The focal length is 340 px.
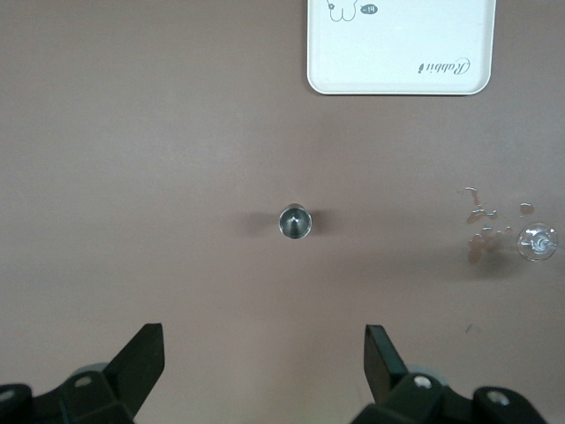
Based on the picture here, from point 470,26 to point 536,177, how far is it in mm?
284

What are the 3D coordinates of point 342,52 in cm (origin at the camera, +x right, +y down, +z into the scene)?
(9.7, -27.5, 57.5)

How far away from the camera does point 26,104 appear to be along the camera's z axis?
0.59 metres

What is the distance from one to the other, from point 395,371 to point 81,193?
647 millimetres

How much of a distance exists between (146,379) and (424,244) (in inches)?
22.27

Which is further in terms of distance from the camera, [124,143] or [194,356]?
[194,356]

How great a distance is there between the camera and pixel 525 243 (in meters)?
0.61

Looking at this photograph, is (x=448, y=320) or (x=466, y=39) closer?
(x=466, y=39)

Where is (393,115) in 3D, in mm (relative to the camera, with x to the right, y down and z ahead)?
(186, -173, 588)

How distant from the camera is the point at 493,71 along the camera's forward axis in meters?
0.58

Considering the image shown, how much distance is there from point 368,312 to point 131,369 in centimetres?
56.4

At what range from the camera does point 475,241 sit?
2.009 ft

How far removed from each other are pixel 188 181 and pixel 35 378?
49.0cm

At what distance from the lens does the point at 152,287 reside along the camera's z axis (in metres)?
0.63

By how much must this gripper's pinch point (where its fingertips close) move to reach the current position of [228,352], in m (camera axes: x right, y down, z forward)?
(-0.098, 0.197, 0.481)

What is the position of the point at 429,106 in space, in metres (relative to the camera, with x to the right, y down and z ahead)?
(0.248, -0.188, 0.585)

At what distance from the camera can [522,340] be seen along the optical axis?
633 mm

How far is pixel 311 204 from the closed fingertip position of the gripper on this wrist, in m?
0.46

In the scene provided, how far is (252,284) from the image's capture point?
62.9cm

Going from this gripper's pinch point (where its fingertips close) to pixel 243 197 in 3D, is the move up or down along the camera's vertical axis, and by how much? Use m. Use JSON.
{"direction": "up", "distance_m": 0.095}

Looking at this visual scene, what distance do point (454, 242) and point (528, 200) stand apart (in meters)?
0.15

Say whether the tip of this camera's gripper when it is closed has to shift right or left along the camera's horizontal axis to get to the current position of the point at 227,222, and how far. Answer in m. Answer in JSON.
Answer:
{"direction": "left", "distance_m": 0.094}

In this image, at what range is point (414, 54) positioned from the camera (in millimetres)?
574

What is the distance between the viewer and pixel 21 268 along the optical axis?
63.1cm
